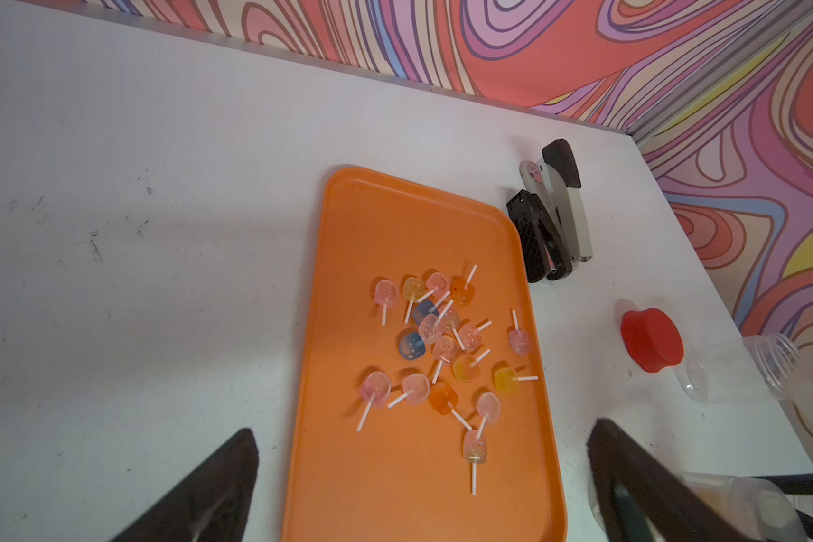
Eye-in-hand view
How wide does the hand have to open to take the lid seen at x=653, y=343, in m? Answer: 0.070
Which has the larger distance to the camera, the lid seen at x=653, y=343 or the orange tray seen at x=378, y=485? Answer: lid
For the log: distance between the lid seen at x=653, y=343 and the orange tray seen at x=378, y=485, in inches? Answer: 13.8
